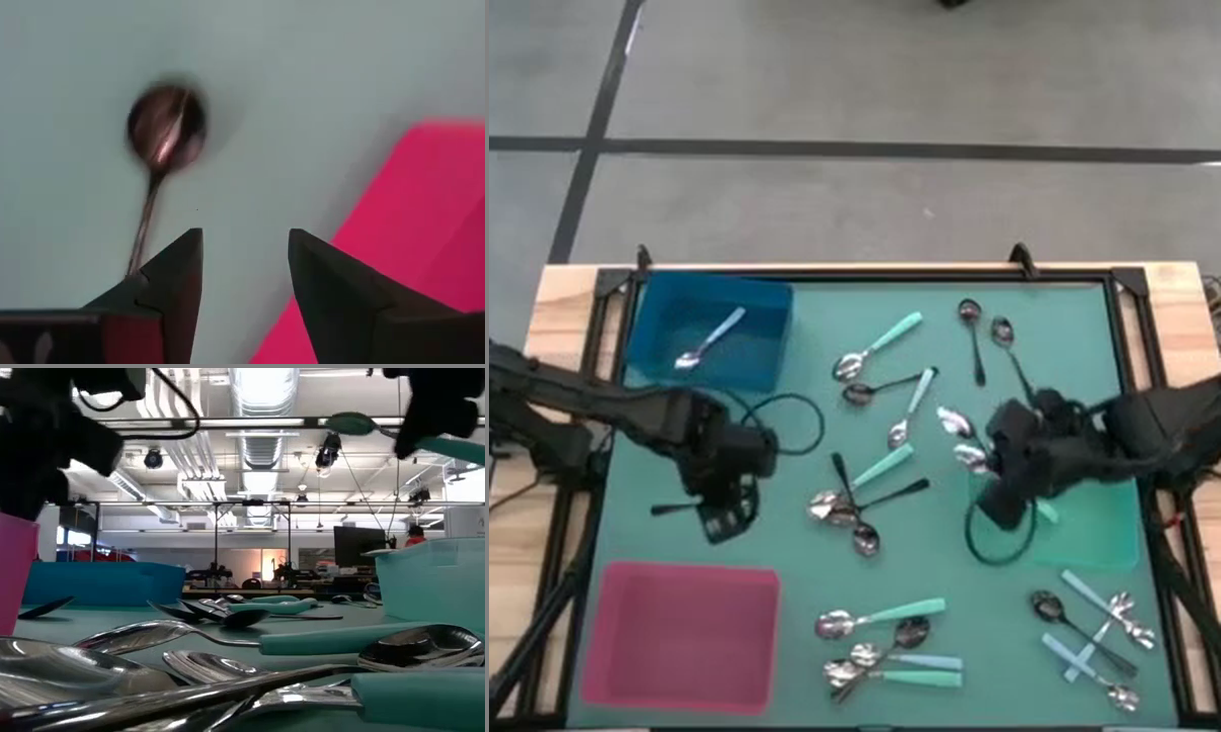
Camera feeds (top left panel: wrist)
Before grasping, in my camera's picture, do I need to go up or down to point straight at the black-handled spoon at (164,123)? up
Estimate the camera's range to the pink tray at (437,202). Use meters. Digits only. 0.157
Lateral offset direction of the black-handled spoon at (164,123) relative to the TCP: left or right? left
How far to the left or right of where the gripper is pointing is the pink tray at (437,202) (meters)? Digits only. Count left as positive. -0.096
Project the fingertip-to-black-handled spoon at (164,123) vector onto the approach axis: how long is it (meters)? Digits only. 0.058
